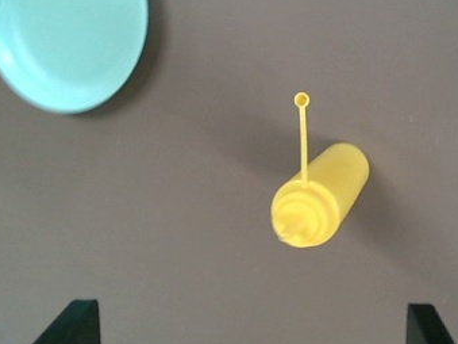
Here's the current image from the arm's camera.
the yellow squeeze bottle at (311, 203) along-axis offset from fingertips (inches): 7.1
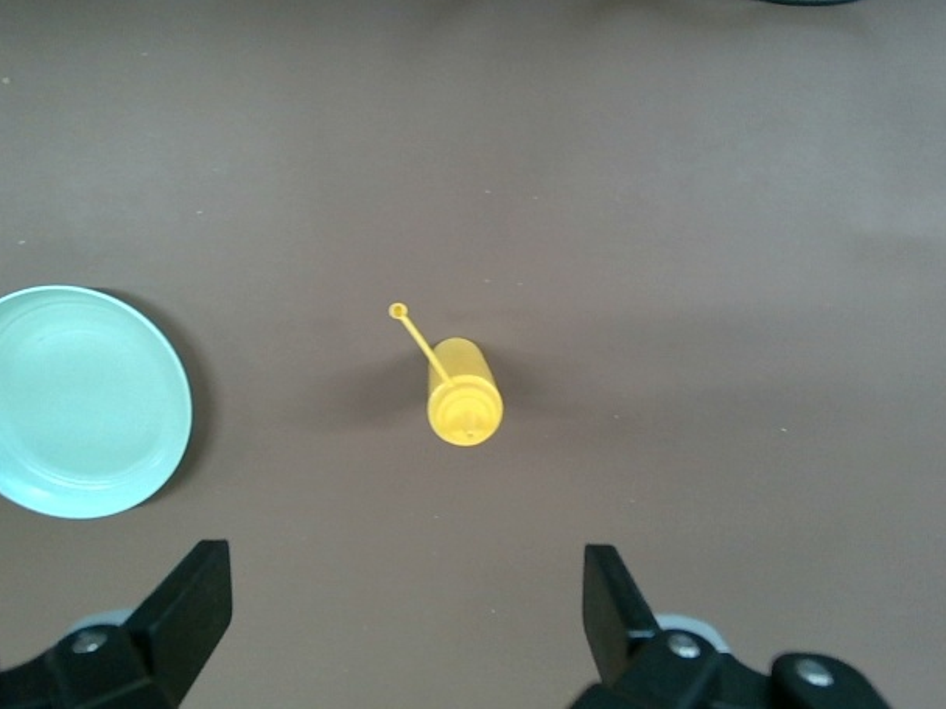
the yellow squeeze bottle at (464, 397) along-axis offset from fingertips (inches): 8.4
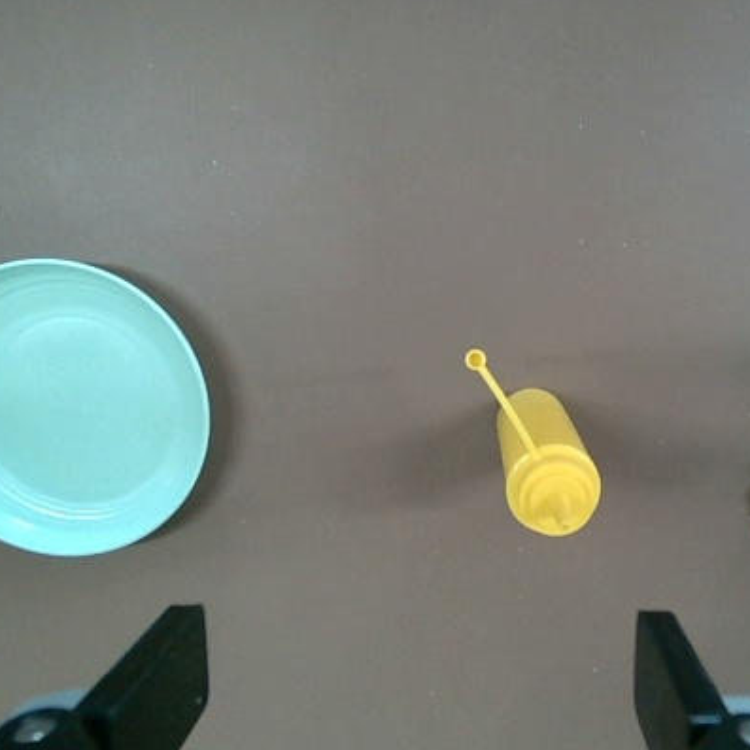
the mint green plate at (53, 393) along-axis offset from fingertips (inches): 13.1
